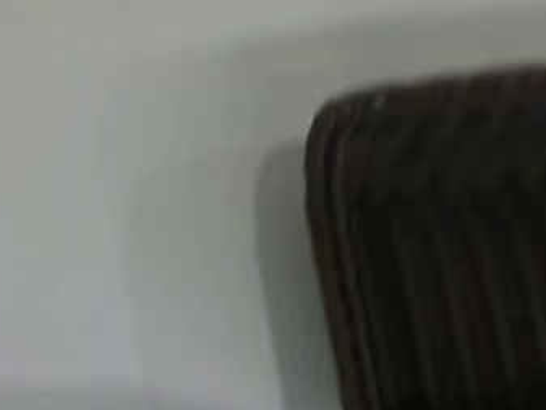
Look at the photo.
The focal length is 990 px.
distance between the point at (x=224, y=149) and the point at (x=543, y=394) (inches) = 8.1
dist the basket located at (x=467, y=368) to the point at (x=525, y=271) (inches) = 2.4
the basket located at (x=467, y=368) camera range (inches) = 19.7
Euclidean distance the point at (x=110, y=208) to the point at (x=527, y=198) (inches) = 8.5
